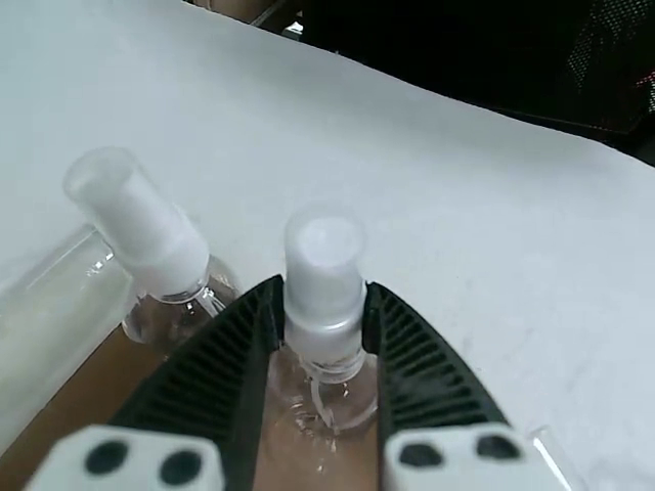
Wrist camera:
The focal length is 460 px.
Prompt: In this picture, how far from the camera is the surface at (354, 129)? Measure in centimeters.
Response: Approximately 38.1 centimeters.

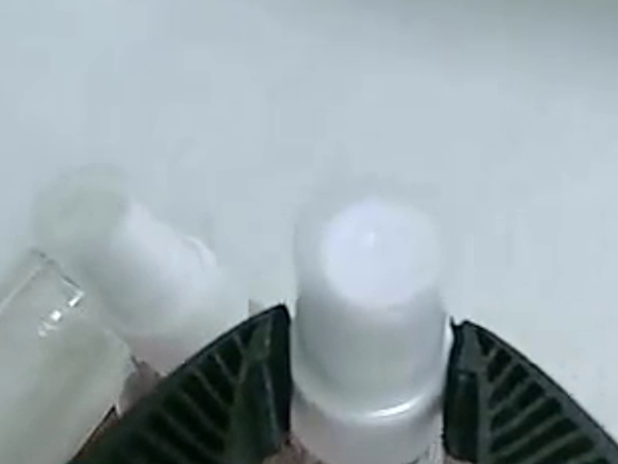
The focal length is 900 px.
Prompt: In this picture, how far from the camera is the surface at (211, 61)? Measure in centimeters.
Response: Approximately 40.2 centimeters.

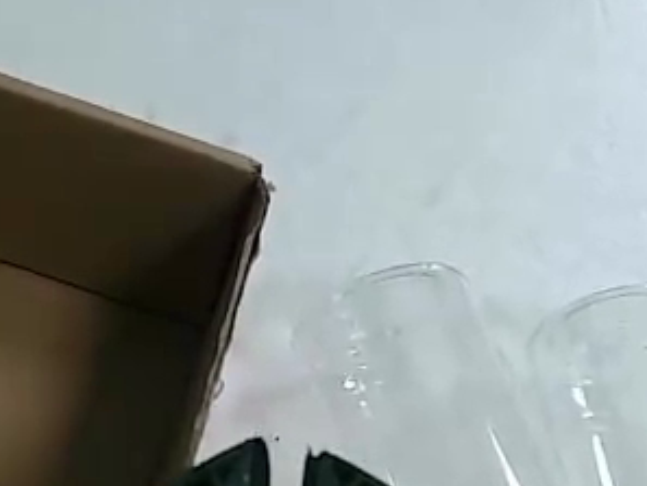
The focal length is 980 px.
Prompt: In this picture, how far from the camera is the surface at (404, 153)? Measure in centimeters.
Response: Approximately 28.6 centimeters.

